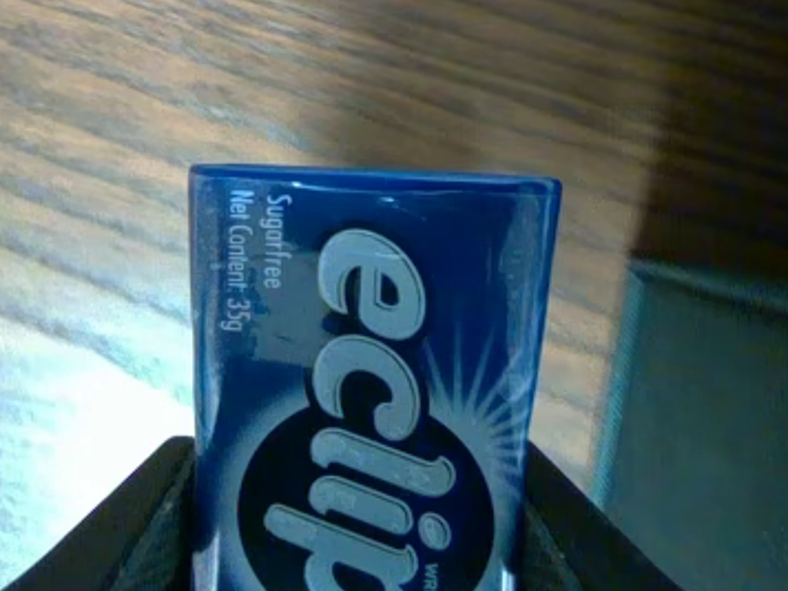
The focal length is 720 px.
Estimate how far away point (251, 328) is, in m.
0.07
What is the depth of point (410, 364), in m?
0.07
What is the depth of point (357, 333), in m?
0.07
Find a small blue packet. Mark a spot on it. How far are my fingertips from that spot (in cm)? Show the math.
Where the fingertips would meet: pixel (337, 478), depth: about 9.5 cm
Small blue packet: pixel (370, 273), depth: about 7.2 cm
Forward = object depth - fingertip depth = 7.2 - 9.5 = -2.3 cm
Right of the fingertips: about 0.4 cm
Down from the fingertips: about -2.9 cm
Straight-line distance = sqrt(forward^2 + right^2 + down^2) = sqrt((-2.3)^2 + 0.4^2 + (-2.9)^2) = 3.7 cm
